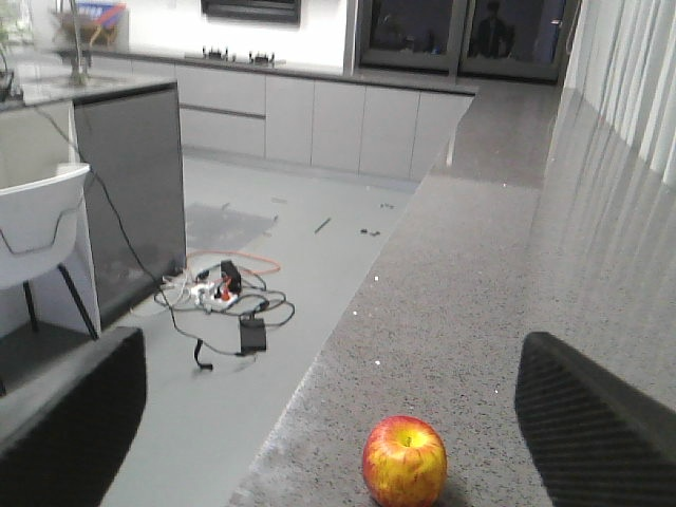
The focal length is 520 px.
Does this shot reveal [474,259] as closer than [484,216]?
Yes

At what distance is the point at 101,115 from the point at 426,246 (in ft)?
4.639

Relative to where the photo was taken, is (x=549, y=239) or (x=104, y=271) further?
(x=104, y=271)

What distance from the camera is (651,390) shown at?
2.059 ft

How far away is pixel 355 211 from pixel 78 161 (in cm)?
202.1

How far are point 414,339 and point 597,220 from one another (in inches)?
27.97

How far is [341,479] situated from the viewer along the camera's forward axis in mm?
482

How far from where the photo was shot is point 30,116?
162.8 cm

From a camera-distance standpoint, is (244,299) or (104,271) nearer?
(104,271)

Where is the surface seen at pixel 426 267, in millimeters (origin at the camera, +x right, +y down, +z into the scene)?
(157, 52, 903)

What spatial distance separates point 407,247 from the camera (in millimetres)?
978

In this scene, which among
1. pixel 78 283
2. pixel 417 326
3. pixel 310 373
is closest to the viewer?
pixel 310 373

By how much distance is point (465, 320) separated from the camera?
75.1cm

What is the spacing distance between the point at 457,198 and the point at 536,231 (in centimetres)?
23.2

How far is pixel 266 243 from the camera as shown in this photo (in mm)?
3004

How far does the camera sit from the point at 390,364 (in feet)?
2.116

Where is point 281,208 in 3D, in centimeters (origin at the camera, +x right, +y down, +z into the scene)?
(-36.8, -19.9, 353.5)

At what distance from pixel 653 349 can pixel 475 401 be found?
0.297 m

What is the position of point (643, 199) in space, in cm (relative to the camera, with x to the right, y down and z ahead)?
(80.1, -10.1, 136.5)

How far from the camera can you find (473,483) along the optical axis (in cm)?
48.6

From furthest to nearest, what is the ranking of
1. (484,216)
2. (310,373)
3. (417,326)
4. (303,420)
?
(484,216) > (417,326) > (310,373) > (303,420)

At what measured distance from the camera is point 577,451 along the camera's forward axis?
0.098 meters

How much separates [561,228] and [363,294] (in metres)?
0.554
